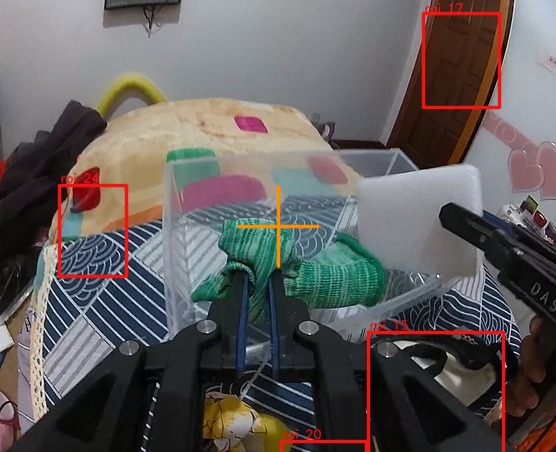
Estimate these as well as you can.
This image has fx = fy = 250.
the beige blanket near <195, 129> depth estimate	561mm.
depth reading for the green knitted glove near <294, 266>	131mm.
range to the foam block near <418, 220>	156mm.
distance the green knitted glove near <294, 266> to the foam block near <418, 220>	95mm.
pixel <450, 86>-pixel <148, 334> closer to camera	Pixel <148, 334>.
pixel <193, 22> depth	949mm.
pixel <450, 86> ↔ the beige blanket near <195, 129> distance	1944mm.
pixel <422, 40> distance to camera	1446mm.
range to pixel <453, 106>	1439mm.
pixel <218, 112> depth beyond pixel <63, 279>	518mm.
